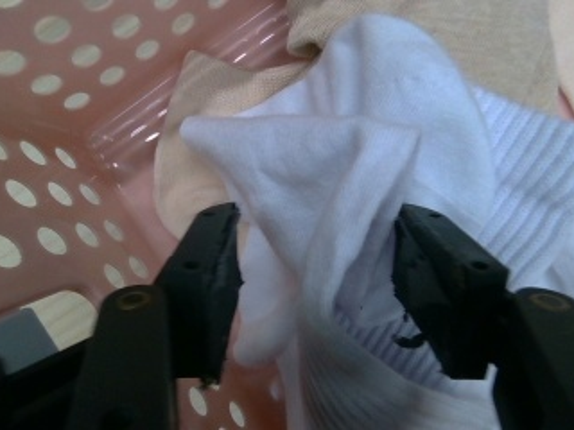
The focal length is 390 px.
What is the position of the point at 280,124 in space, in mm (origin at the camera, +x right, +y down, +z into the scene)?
(-2, -21, 91)

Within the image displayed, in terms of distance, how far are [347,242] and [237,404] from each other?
8.9cm

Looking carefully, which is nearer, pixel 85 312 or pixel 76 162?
pixel 76 162

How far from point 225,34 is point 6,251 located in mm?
104

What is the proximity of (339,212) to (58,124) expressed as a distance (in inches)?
4.27

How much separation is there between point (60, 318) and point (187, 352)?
11.6cm

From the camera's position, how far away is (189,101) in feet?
0.47

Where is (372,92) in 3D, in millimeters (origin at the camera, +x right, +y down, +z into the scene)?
(23, -33, 105)

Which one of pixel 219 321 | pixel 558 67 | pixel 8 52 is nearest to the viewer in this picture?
pixel 219 321

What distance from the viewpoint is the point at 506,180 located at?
0.337 ft

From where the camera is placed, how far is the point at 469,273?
0.07 meters

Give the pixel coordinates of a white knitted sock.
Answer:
(408, 180)

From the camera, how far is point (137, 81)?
0.14m

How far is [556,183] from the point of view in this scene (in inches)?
3.82

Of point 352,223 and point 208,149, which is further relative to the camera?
point 208,149

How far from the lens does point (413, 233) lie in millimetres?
85

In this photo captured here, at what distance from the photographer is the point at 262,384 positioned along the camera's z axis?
0.497 feet

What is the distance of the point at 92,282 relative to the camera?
10.7cm
